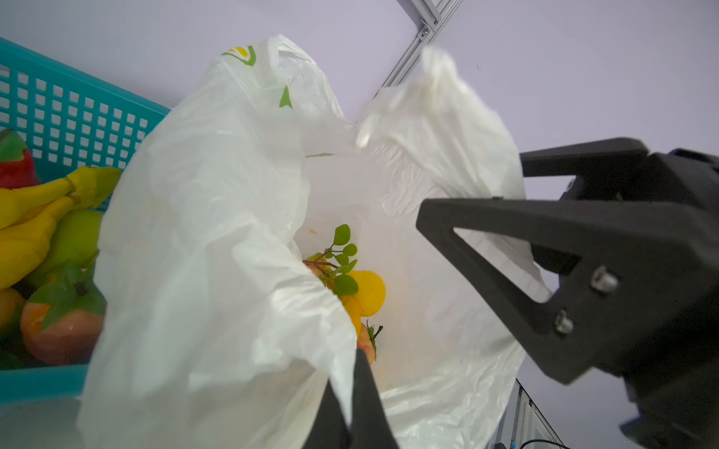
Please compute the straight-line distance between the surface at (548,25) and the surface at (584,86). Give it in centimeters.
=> 14 cm
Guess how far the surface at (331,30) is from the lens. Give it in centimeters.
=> 52 cm
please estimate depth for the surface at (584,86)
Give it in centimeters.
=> 49 cm
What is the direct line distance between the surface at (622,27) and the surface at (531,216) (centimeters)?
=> 65 cm
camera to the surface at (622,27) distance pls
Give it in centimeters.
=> 45 cm
